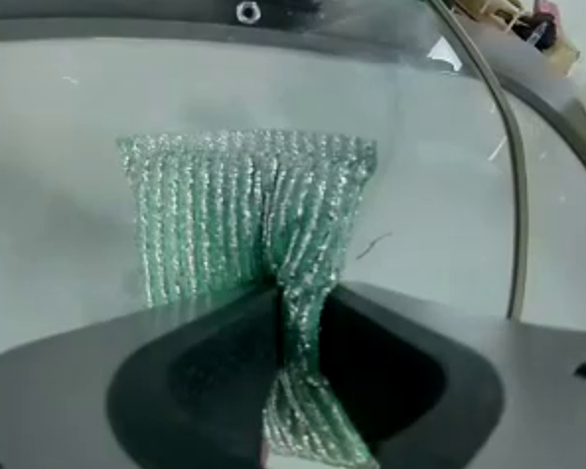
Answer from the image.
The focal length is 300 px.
how far apart the surface at [277, 349] and the surface at [56, 22]
14.8 centimetres

Looking at this photo, what's the depth of the surface at [283, 182]?
10.1 centimetres

Need the closer of the surface at [466, 198] and the surface at [28, 50] to the camera.
the surface at [28, 50]

Depth difference? the surface at [435, 52] vs. the surface at [56, 22].
7.9 centimetres

Work out how far the surface at [275, 355] is from the camera's viewpoint.
11.2 centimetres

From the camera, how far is the surface at [277, 349]?
11.3 centimetres

